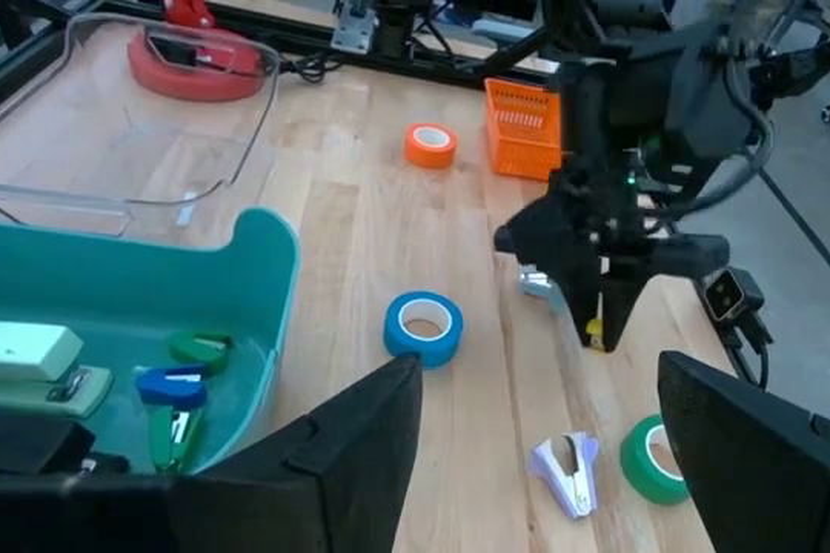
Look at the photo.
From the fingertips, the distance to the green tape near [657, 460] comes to twenty-nine centimetres.
